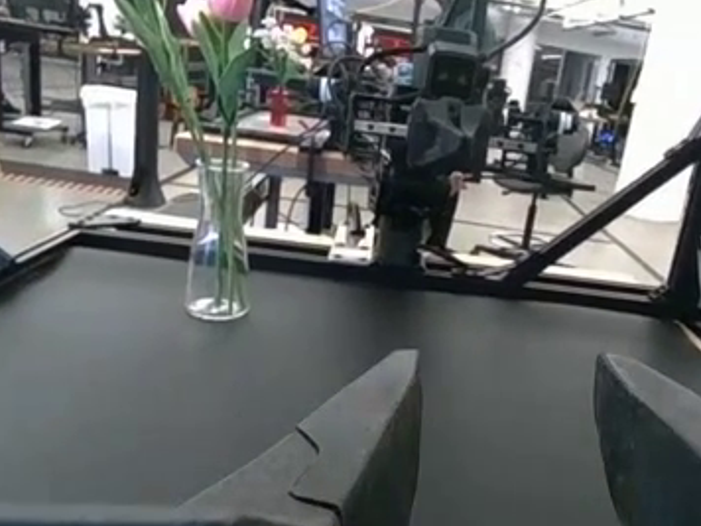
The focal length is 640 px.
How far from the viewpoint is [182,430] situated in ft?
1.485

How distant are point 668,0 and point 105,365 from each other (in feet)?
14.943

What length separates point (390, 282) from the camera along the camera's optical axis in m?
0.779

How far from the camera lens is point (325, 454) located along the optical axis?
70 millimetres

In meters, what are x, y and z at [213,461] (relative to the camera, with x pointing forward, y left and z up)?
(0.420, 0.085, -0.126)

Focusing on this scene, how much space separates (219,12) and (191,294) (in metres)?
0.265

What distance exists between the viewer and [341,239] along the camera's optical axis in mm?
859

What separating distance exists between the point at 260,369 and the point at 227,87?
23.4 centimetres

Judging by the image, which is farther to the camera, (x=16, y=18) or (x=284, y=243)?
(x=16, y=18)

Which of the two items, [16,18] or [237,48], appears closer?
[237,48]

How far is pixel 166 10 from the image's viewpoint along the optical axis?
585 millimetres

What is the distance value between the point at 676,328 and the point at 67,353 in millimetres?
643

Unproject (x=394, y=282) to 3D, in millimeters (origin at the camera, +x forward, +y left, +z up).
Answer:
(779, -56, -24)

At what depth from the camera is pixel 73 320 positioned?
23.92 inches

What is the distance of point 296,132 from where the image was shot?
6.409ft

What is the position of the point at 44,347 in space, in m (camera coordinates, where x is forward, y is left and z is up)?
(0.555, 0.241, -0.068)

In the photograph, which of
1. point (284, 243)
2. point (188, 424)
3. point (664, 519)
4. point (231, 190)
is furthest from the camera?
point (284, 243)

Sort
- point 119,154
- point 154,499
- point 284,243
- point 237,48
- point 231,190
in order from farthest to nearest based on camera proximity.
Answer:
point 119,154
point 284,243
point 231,190
point 237,48
point 154,499

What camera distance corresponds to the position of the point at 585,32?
4330 millimetres

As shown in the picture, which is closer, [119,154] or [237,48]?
[237,48]

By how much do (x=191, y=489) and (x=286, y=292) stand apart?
0.342 metres

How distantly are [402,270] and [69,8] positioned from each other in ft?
16.132

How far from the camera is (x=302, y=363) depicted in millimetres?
559
